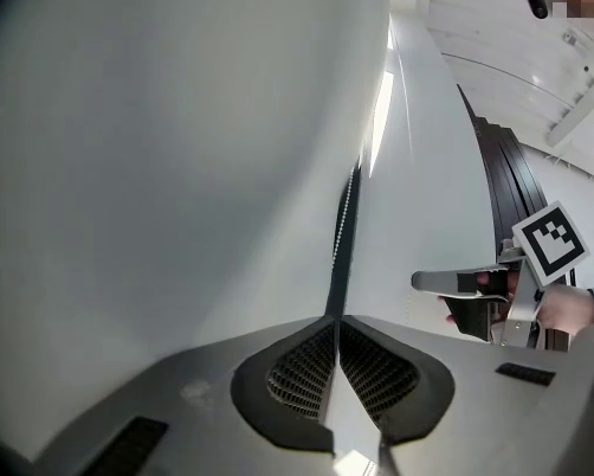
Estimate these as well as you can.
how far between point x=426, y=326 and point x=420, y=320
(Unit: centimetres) 1.3 cm
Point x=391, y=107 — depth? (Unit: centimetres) It's 30.2 cm away.
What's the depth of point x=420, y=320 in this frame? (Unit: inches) About 8.2 in.
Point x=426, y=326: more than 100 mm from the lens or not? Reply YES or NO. YES
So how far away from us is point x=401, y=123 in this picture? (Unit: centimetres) It's roughly 28.5 cm from the lens.
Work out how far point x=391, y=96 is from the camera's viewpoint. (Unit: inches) Estimated at 12.1 in.
